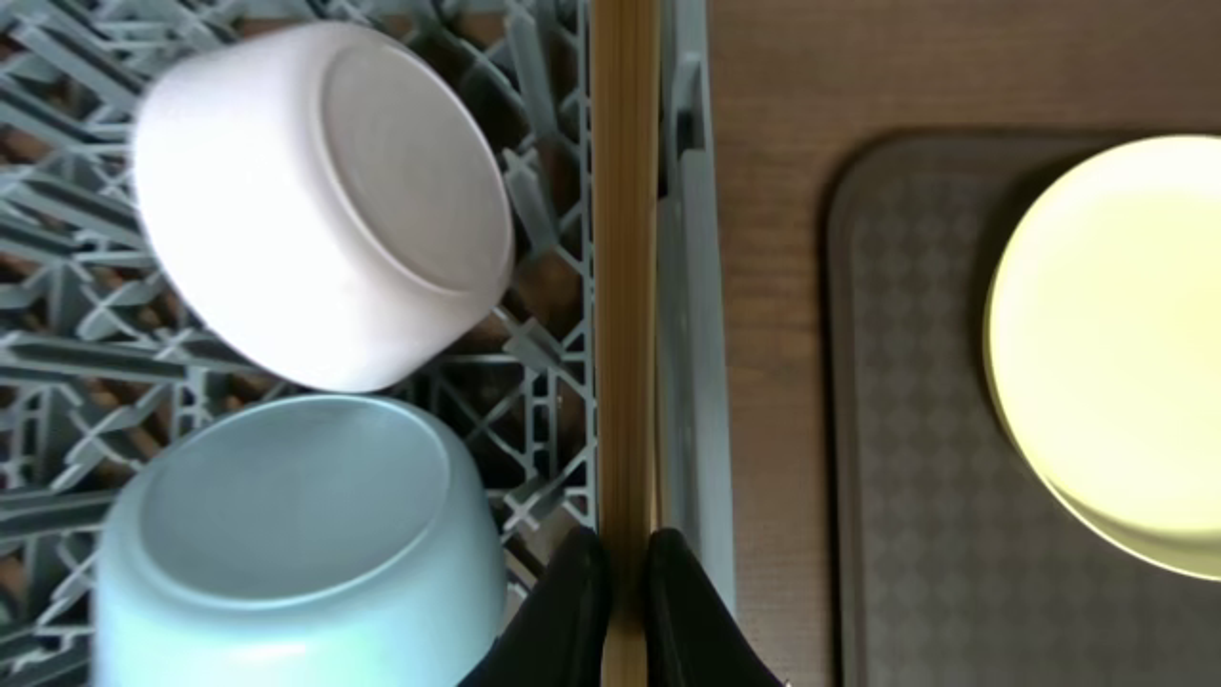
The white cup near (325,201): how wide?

Approx. 10.5 cm.

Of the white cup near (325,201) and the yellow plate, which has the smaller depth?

The white cup.

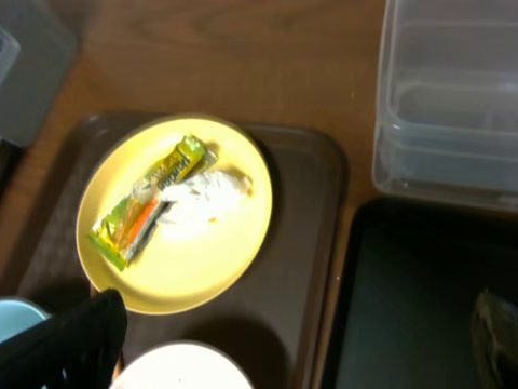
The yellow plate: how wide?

Approx. 18.6 cm.

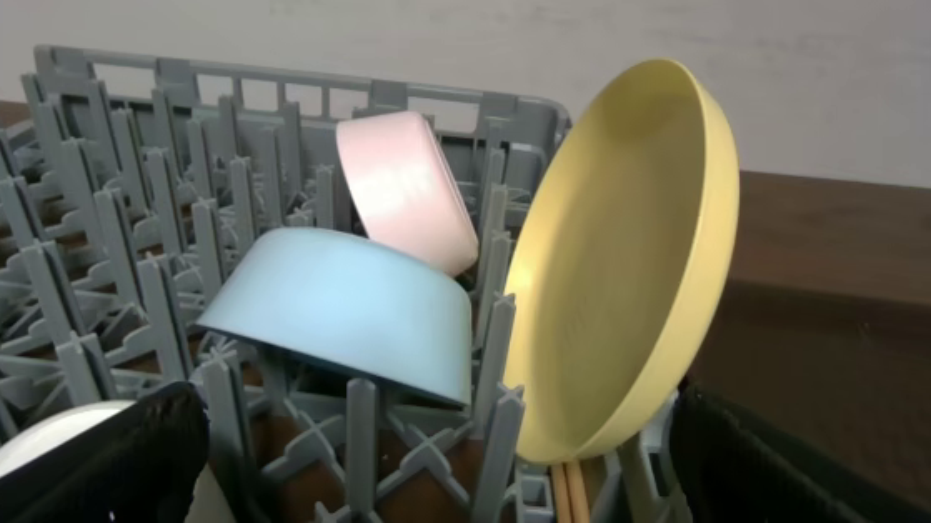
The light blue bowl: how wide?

Approx. 4.7 cm.

